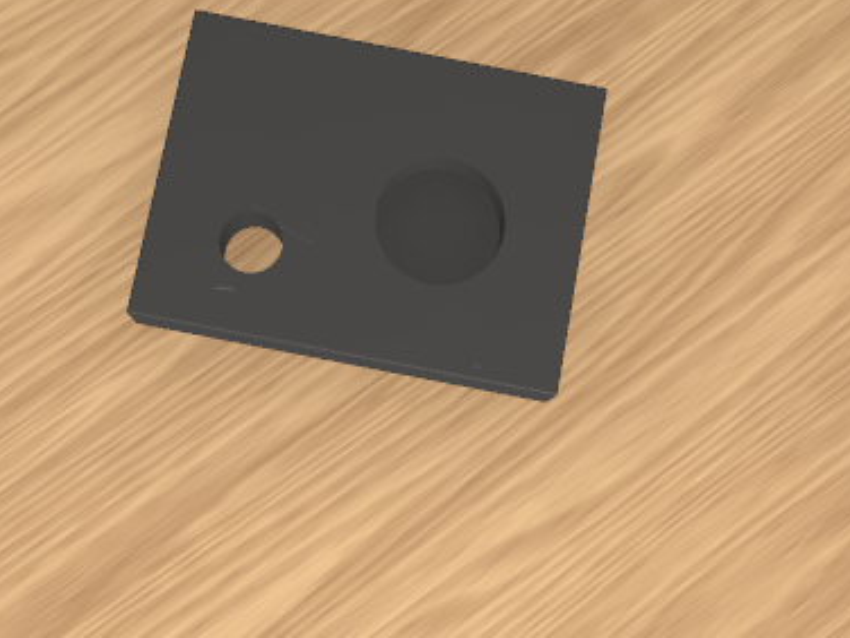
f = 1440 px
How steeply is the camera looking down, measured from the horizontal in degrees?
81
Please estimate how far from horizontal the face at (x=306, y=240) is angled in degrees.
0
